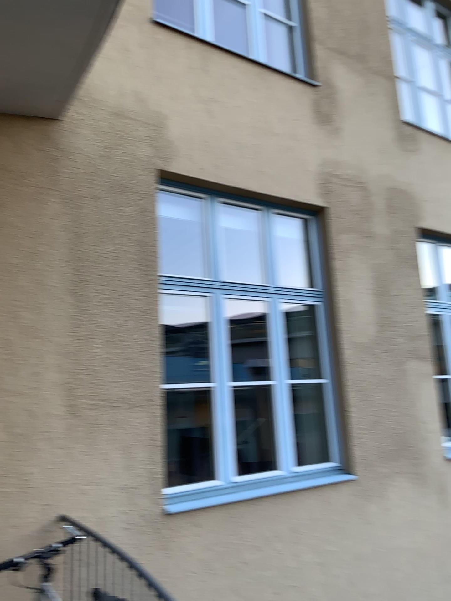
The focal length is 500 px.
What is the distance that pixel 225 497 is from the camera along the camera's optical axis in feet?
11.9

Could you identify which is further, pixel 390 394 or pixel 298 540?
pixel 390 394

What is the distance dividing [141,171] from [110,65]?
841 mm

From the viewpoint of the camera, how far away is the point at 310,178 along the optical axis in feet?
15.6

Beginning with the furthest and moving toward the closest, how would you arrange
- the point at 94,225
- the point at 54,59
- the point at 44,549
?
the point at 94,225 > the point at 54,59 > the point at 44,549

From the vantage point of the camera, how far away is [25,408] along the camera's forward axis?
3.00 m

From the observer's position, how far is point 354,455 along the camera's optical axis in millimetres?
4383

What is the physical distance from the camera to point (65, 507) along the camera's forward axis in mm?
3004

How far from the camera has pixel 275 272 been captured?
4480mm

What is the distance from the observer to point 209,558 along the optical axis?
11.3ft

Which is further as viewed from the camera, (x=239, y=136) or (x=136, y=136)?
(x=239, y=136)

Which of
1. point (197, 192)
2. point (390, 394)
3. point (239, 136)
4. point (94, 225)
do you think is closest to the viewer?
point (94, 225)

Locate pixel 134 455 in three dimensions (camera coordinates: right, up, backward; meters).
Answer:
(-0.60, -1.07, -3.30)

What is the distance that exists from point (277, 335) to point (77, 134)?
2265 mm

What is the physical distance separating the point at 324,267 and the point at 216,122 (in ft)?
5.44

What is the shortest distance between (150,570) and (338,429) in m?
1.98

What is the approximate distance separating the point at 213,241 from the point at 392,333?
2055 mm

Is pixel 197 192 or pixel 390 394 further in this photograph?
pixel 390 394

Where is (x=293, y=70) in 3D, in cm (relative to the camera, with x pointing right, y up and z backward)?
(67, 218, -486)

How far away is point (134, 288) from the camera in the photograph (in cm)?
354

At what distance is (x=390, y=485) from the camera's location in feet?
14.8

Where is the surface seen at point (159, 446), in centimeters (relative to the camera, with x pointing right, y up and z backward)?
(-44, -104, -341)

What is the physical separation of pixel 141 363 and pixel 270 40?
3371mm
